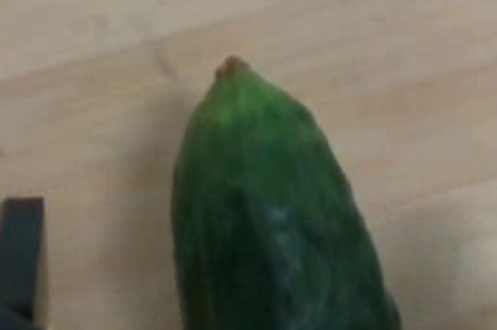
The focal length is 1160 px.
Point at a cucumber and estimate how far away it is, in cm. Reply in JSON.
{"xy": [283, 252], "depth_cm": 19.3}
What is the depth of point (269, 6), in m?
0.252
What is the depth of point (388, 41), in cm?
24.7
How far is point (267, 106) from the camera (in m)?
0.205
